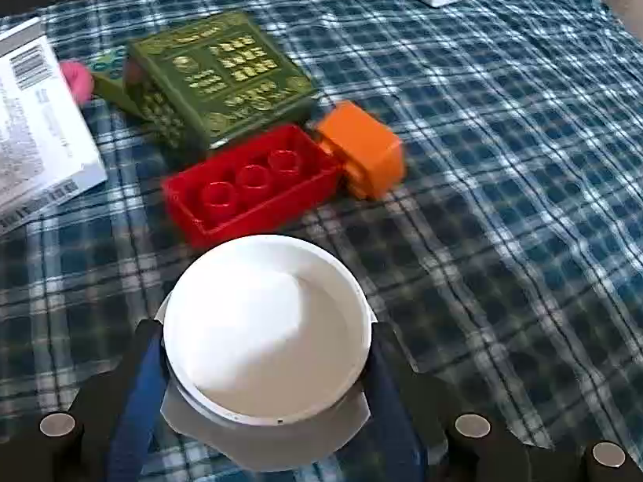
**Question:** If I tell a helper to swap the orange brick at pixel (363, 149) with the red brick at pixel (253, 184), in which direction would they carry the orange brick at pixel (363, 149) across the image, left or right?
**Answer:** Left

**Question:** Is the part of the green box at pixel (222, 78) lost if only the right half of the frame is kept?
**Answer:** Yes

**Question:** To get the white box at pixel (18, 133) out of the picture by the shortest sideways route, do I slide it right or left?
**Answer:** Left

